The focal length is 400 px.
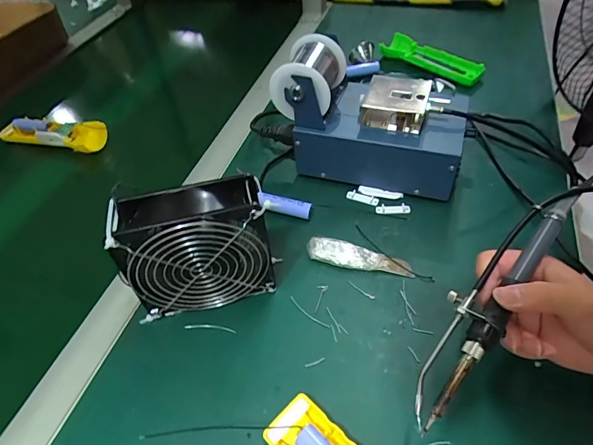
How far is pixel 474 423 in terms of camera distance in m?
0.30

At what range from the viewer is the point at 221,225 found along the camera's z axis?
1.028 ft

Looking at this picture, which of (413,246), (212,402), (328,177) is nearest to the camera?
(212,402)

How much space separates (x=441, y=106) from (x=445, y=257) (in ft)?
0.53

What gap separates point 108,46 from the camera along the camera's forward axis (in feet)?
3.34

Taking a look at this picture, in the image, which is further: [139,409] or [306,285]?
[306,285]

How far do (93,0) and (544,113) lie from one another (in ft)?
3.11

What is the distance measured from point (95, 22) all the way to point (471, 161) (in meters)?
0.87

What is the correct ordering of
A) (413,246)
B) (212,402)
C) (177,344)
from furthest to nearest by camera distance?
(413,246), (177,344), (212,402)

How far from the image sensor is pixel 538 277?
0.29 m

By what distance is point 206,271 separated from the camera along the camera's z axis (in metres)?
0.34

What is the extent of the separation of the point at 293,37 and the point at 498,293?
0.74 metres

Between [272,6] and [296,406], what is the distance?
79.8 centimetres

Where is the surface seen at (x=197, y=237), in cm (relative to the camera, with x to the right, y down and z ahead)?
(-7.7, 1.2, 31.4)

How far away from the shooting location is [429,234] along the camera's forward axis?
1.392 ft

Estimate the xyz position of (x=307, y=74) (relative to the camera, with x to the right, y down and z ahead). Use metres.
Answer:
(0.011, -0.144, 0.395)

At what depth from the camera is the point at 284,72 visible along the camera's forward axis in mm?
404

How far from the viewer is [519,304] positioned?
0.26 meters

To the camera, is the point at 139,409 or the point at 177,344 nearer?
the point at 139,409

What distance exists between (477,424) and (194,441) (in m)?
0.22

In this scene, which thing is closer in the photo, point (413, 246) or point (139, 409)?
point (139, 409)

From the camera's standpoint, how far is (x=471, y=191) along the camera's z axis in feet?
1.51

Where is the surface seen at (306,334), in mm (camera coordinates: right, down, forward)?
(9, 101, 362)
